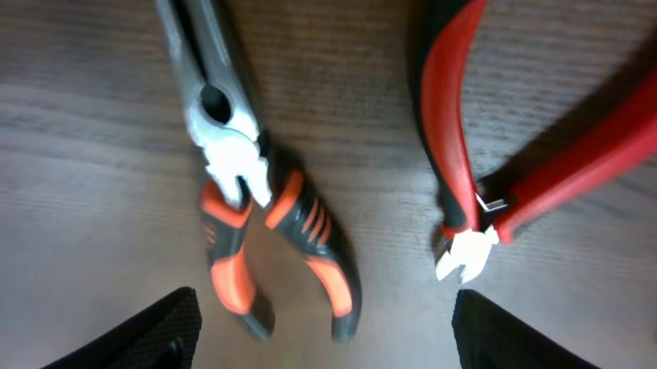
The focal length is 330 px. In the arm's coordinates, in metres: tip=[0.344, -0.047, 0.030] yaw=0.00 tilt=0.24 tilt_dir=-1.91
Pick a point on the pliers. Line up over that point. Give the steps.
Pliers: pixel (619, 144)
Going straight down, the gripper lands at: (332, 233)
Offset right in the picture: about 0.075 m
Offset up in the picture: about 0.041 m
Picture right, in the arm's axes = (cos(yaw), sin(yaw)) = (cos(0.00), sin(0.00)) = (1.000, 0.000)
Picture up, in the arm's axes = (-sin(yaw), cos(yaw)) = (0.000, 1.000)
Move = offset right * picture right + offset up * picture up = 0.075 * (1.000, 0.000) + 0.041 * (0.000, 1.000) = (0.075, 0.041) m
Target = tip + move = (0.344, -0.047) + (0.075, 0.041) = (0.419, -0.006) m
Length of the move = sqrt(0.075^2 + 0.041^2) = 0.085 m
Already lined up (within 0.02 m)? 0.085 >= 0.02, so no
